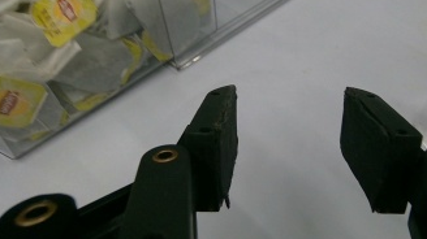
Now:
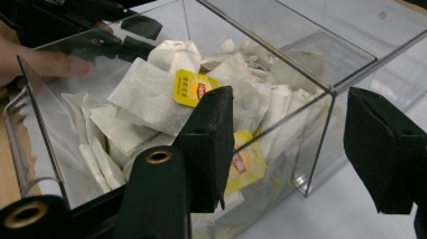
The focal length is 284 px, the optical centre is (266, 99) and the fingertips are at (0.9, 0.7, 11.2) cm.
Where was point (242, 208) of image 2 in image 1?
[94, 70]
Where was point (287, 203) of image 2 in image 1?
[157, 77]
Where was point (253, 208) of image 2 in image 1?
[109, 72]
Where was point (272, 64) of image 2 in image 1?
out of view
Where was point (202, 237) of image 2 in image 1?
[37, 88]
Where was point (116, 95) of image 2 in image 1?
out of view
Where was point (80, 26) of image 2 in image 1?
out of view
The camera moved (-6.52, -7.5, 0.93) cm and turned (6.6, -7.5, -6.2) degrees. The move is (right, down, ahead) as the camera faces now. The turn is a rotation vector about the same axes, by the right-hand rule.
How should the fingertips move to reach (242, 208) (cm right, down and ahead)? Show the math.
Match in image 1: (94, 70)
Lens distortion: small
Without the rotation = (94, 70) rotated by (-6.6, 7.5, 6.2) degrees = (144, 88)
Shift in y = 88 - 208 = -120 px
Pixels from centre = 88 - 99 = -11 px
Depth = (focal length * move down - pixels from centre * move ahead) / shift = (284 * (-7.5) - (-11) * 0.93) / (-120) = (-2130 - (-10.23)) / (-120) = -2119.77 / (-120) = 17.7 cm
Right of the camera = (x - centre x) * depth / focal length = (242 - 266) * 17.7 / 284 = -1.5 cm
Down from the camera = (y - centre y) * depth / focal length = (208 - 99) * 17.7 / 284 = 6.8 cm
From the fingertips = (right, down, depth) - fingertips = (-1.5, 6.8, 17.7) - (0.9, 0.7, 11.2) = (-2.4, 6.1, 6.5) cm
Between the fingers? no
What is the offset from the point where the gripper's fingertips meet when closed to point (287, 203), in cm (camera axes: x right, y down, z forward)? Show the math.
Match in image 1: (157, 77)
Lens distortion: small
Without the rotation = (157, 77) rotated by (-6.6, 7.5, 6.2) degrees = (199, 101)
Shift in y = 101 - 203 = -102 px
Pixels from centre = 101 - 99 = 2 px
Depth = (focal length * move down - pixels from centre * move ahead) / shift = (284 * (-7.5) - 2 * 0.93) / (-102) = (-2130 - 1.86) / (-102) = -2131.86 / (-102) = 20.9 cm
Right of the camera = (x - centre x) * depth / focal length = (287 - 266) * 20.9 / 284 = 1.5 cm
Down from the camera = (y - centre y) * depth / focal length = (203 - 99) * 20.9 / 284 = 7.7 cm
From the fingertips = (right, down, depth) - fingertips = (1.5, 7.7, 20.9) - (0.9, 0.7, 11.2) = (0.6, 7.0, 9.7) cm
Between the fingers? no
